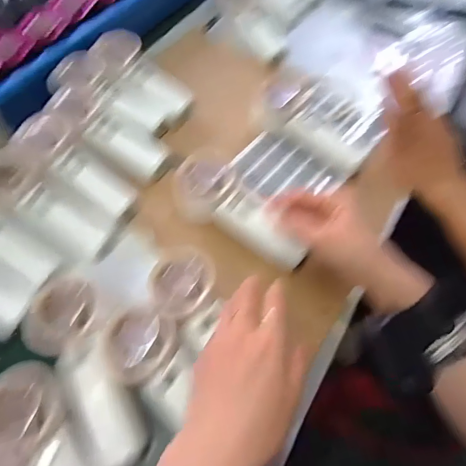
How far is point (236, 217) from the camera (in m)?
0.38
